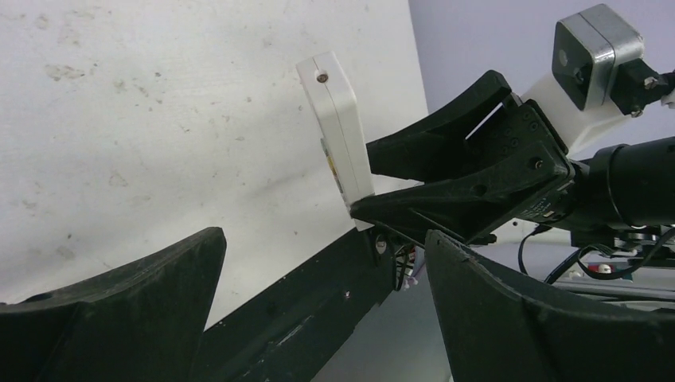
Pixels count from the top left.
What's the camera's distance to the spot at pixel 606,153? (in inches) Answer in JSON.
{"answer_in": 9.4}
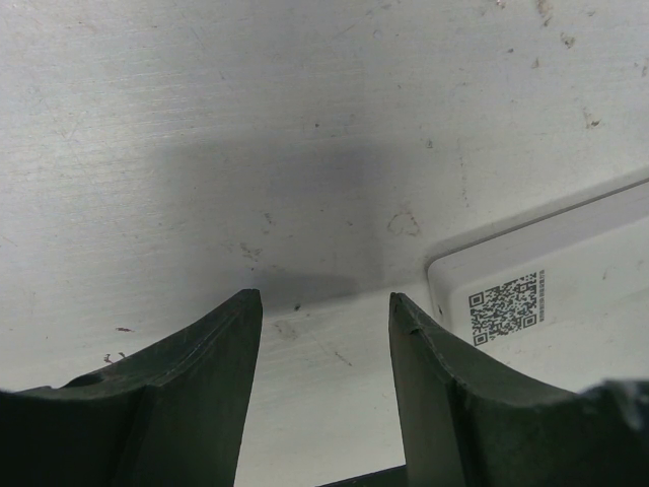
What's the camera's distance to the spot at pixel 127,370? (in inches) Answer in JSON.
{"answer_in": 3.2}
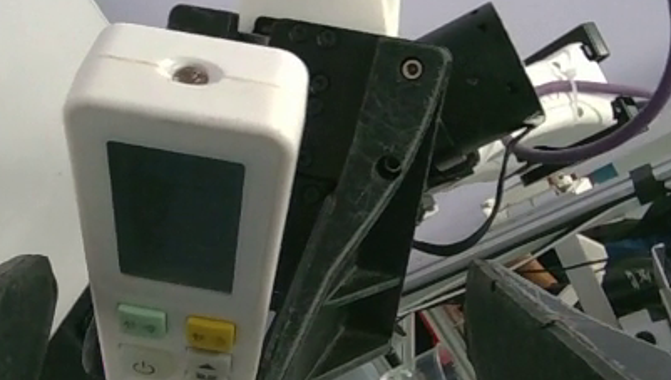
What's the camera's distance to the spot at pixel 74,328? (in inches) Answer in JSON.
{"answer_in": 19.5}
